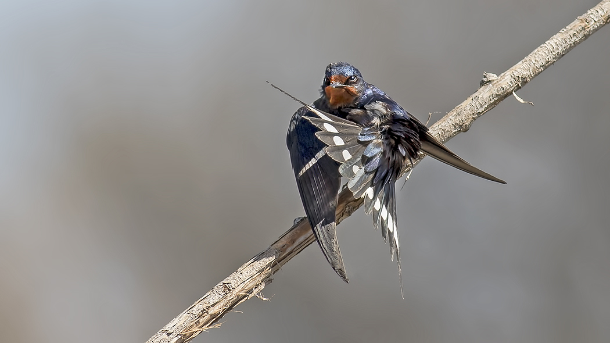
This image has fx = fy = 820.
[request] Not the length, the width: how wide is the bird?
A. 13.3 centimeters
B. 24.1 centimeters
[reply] A
